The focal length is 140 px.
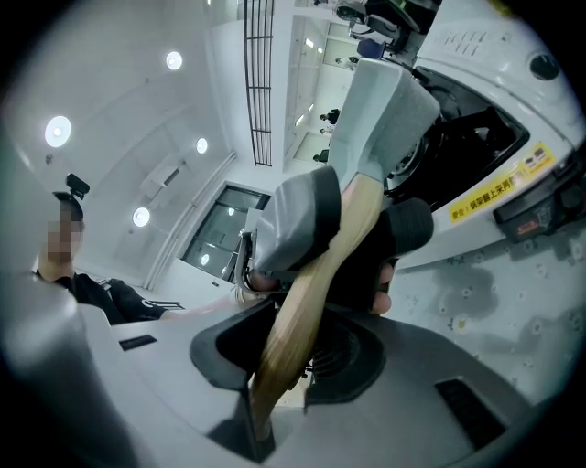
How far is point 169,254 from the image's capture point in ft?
12.033

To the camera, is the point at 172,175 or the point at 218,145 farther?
the point at 218,145

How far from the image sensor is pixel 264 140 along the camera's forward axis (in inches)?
189.88

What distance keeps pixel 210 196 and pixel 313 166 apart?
4.857 meters

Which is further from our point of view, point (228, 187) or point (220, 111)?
point (228, 187)

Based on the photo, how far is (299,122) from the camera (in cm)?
534.6

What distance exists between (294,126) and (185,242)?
6160mm

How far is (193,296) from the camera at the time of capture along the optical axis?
354.7cm

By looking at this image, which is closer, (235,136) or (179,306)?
(179,306)

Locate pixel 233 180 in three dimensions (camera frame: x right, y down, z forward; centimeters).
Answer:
(-246.8, -218.7, 545.9)

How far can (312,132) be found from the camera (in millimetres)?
7292

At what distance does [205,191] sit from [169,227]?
189.3 cm

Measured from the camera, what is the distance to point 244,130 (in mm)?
4549

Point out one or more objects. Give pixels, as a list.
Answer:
- pan (375, 118)
- handle (311, 284)
- stove (494, 136)

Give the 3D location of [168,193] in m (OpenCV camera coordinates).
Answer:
(-4.098, -1.284, 3.637)

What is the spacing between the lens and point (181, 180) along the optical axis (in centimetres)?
405.2

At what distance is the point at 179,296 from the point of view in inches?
136.07

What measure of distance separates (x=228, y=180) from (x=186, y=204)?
197.4 cm
